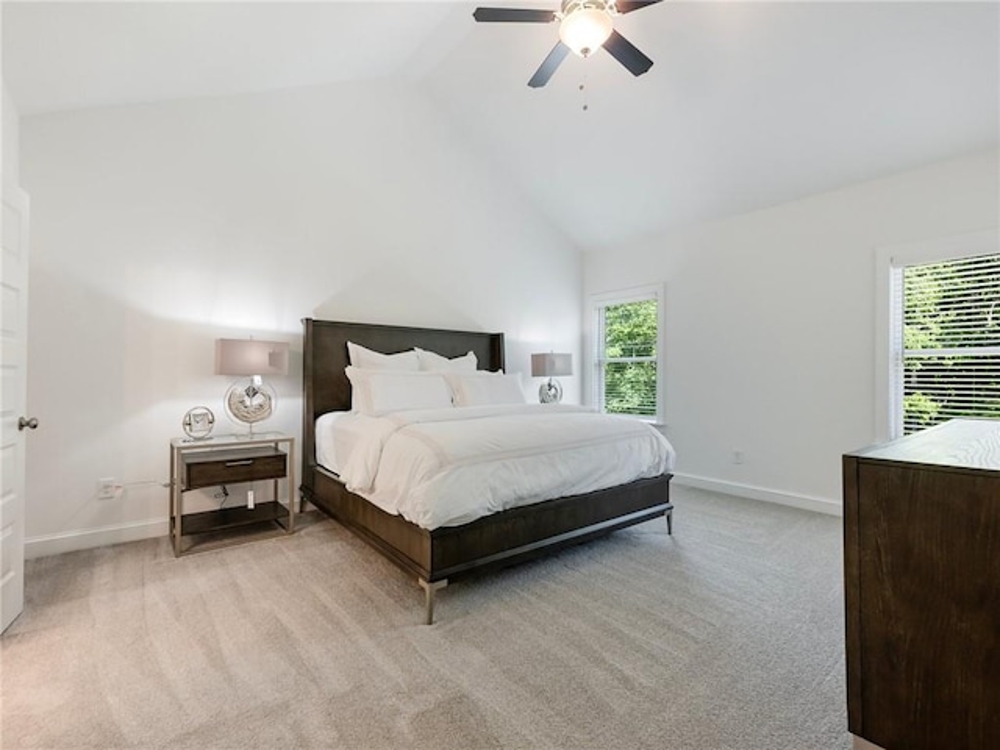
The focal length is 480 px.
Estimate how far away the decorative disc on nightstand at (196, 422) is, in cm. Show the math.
Endpoints: (181, 423), (214, 423)
Actual size ≈ 23.4 cm
Apparent size = 214 - 181 = 33 px
Depth = focal length * actual size / apparent size = 480 * 23.4 / 33 = 340.4 cm
